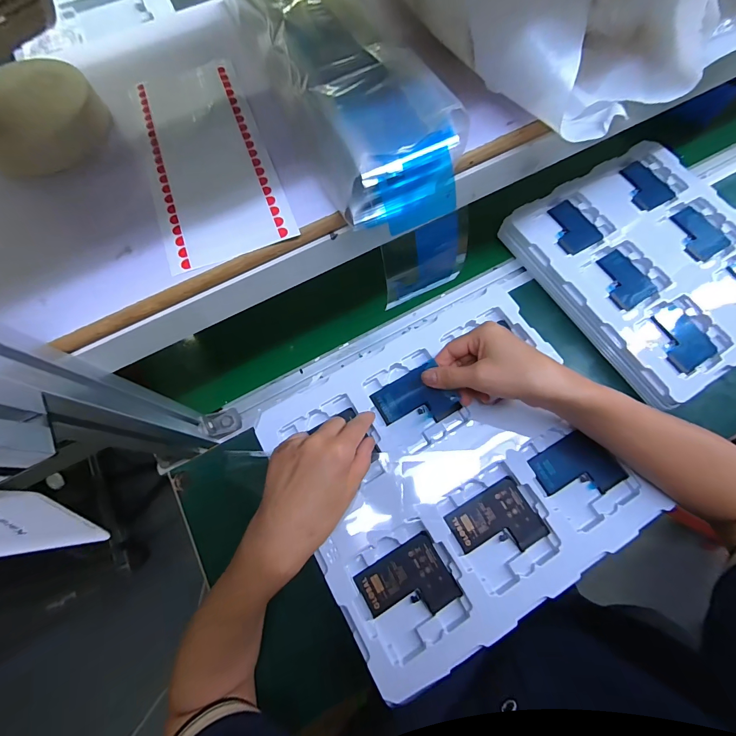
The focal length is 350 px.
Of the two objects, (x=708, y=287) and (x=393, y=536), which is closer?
(x=393, y=536)

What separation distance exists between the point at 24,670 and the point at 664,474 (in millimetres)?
1697

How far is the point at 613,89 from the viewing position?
279 millimetres

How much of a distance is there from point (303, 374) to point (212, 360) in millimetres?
181

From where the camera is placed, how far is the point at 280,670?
37.1cm

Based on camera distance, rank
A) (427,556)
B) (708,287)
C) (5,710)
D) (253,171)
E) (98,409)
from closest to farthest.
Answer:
(98,409), (253,171), (427,556), (708,287), (5,710)

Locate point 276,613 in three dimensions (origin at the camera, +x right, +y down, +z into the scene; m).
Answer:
(-0.102, 0.274, 0.391)

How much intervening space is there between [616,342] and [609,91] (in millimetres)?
272

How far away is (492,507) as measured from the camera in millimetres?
338

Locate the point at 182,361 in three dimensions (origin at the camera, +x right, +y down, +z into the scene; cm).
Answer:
(-27.2, -0.9, 51.4)

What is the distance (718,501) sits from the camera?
0.290 m

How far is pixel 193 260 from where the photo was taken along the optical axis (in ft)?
0.822

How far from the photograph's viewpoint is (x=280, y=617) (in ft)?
1.282

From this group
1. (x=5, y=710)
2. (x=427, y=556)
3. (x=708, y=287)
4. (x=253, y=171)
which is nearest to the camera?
(x=253, y=171)

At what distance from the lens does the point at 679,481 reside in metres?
0.299

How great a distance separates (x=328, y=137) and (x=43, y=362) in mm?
232

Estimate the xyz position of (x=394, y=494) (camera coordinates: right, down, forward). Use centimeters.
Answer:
(2.6, 12.4, 34.1)

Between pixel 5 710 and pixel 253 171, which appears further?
pixel 5 710

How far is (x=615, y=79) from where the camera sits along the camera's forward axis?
282mm

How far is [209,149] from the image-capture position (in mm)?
284

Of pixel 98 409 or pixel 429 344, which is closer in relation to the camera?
pixel 98 409

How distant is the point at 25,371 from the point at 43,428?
36mm

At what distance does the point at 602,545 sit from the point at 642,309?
0.302 metres
